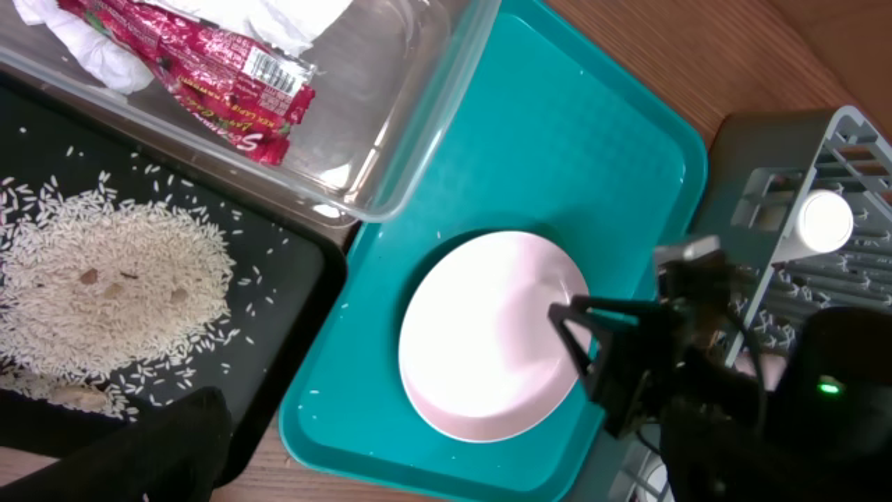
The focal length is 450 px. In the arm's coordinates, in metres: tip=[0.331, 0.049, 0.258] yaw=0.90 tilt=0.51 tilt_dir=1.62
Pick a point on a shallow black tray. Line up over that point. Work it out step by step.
Shallow black tray: pixel (45, 430)
Spot straight below the gripper: (308, 253)
Gap right in the image ≈ -0.165 m
Gap up in the image ≈ -0.107 m
Image right, in the arm's axes = (cos(yaw), sin(yaw)) = (cos(0.90), sin(0.90)) = (0.622, 0.783)
Image up, in the arm's axes = (-sin(yaw), cos(yaw)) = (-0.783, 0.622)
Move = gap right · image right + gap up · image up = -0.165 · (0.622, 0.783) + (-0.107) · (-0.783, 0.622) = (-0.019, -0.196) m
Goal = tip + move = (0.331, 0.049) + (-0.019, -0.196) = (0.312, -0.147) m
Distance to move = √((-0.019)² + (-0.196)²) = 0.197 m
Lined up to begin with (within 0.02 m)? 0.197 ≥ 0.02, so no
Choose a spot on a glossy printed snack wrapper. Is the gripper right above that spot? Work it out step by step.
Glossy printed snack wrapper: pixel (243, 89)
Spot straight below the gripper: (308, 253)
Gap right in the image ≈ -0.041 m
Gap up in the image ≈ 0.106 m
Image right, in the arm's axes = (cos(yaw), sin(yaw)) = (cos(0.90), sin(0.90)) = (0.622, 0.783)
Image up, in the arm's axes = (-sin(yaw), cos(yaw)) = (-0.783, 0.622)
Move = gap right · image right + gap up · image up = -0.041 · (0.622, 0.783) + 0.106 · (-0.783, 0.622) = (-0.108, 0.034) m
Goal = tip + move = (0.331, 0.049) + (-0.108, 0.034) = (0.223, 0.083) m
Distance to move = √((-0.108)² + 0.034²) = 0.113 m
Lined up (within 0.02 m)? 0.113 ≥ 0.02, so no
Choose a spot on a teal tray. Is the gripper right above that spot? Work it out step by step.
Teal tray: pixel (567, 162)
Spot straight below the gripper: (308, 253)
Gap right in the image ≈ 0.227 m
Gap up in the image ≈ 0.076 m
Image right, in the arm's axes = (cos(yaw), sin(yaw)) = (cos(0.90), sin(0.90)) = (0.622, 0.783)
Image up, in the arm's axes = (-sin(yaw), cos(yaw)) = (-0.783, 0.622)
Move = gap right · image right + gap up · image up = 0.227 · (0.622, 0.783) + 0.076 · (-0.783, 0.622) = (0.082, 0.225) m
Goal = tip + move = (0.331, 0.049) + (0.082, 0.225) = (0.413, 0.274) m
Distance to move = √(0.082² + 0.225²) = 0.239 m
Lined up (within 0.02 m)? 0.239 ≥ 0.02, so no
